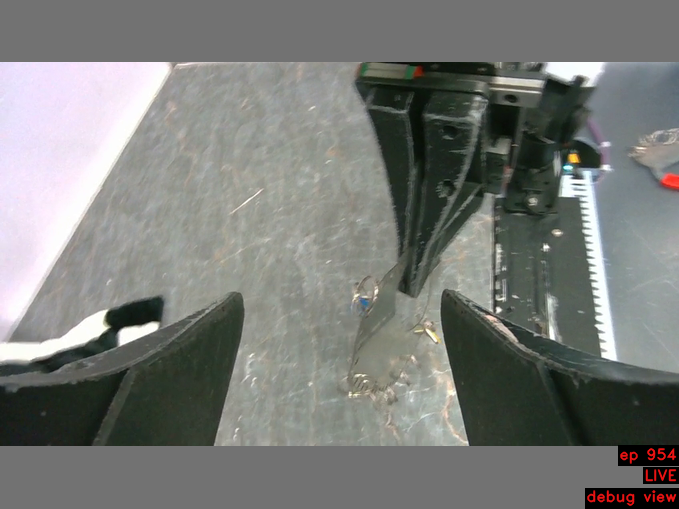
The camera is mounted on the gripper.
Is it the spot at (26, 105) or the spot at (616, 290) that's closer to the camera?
spot at (616, 290)

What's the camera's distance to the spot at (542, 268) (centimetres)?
44.4

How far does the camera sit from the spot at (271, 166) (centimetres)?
60.6

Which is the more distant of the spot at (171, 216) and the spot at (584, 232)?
spot at (171, 216)

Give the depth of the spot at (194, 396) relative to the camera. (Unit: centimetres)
10.0

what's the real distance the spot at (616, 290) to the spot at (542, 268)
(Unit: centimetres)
8.4

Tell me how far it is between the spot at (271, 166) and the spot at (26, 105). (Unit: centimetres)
40.0

